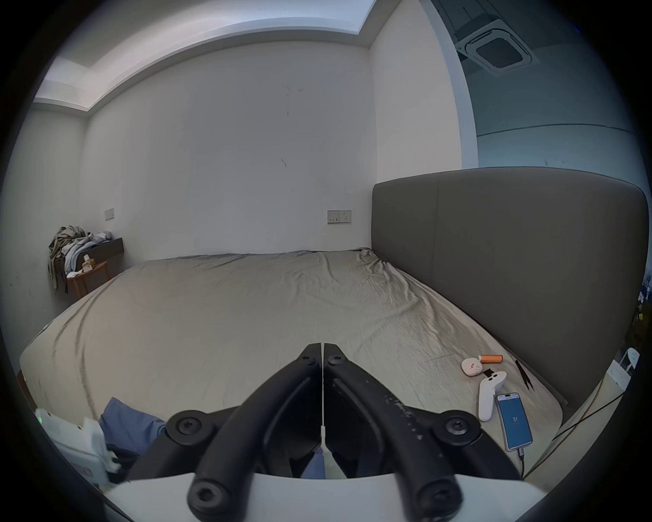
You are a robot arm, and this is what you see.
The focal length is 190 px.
Next: depth of point (212, 323) minus depth of point (384, 378).
=> 0.181 metres
Depth of point (160, 217) from the viewer?
=> 1.137 metres
Do you think point (468, 178) or point (376, 123) is closer to the camera?
=> point (468, 178)
From the camera, how far is point (350, 303)?
=> 0.689 metres
I'd like to know the distance between point (212, 323) and point (468, 178).
=> 0.958 metres
how far away is point (350, 303) from point (376, 123)
=> 1.326 metres
How far is point (384, 378) from point (160, 217)?
=> 1.750 metres
